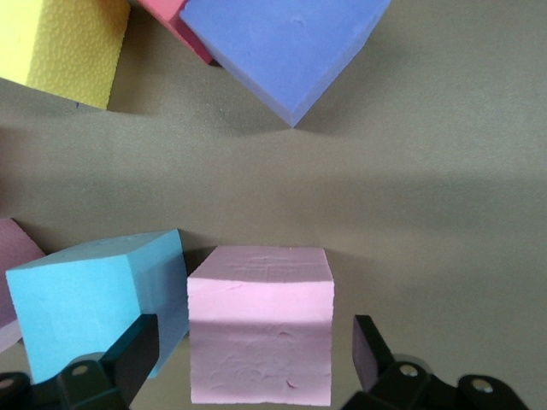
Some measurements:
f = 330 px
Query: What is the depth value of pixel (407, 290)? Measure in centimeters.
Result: 19.9cm
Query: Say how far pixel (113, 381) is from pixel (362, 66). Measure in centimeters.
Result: 18.7cm
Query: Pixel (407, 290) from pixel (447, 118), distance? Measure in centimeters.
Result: 10.3cm
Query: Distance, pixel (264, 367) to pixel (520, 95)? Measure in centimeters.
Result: 19.5cm
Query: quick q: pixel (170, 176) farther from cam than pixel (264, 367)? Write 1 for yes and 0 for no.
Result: 1
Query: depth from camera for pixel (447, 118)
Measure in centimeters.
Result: 18.4cm
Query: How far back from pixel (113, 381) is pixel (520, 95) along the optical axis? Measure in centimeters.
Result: 6.9cm
